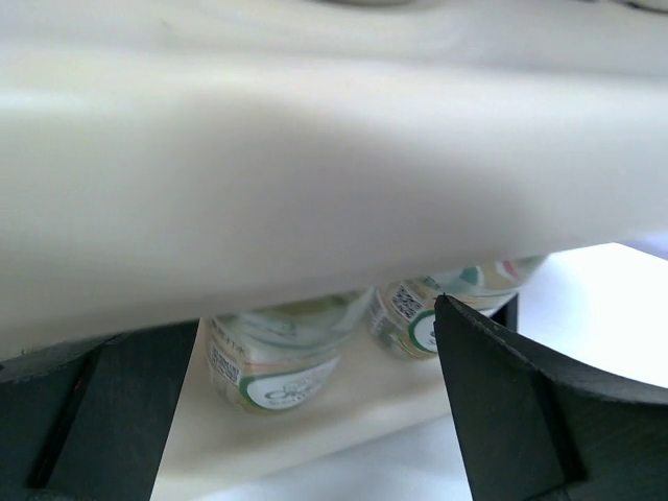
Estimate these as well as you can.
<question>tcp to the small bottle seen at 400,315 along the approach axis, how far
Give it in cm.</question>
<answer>Approx. 3.1 cm.</answer>
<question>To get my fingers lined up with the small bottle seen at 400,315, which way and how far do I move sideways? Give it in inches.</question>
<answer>Right 1.6 in.</answer>
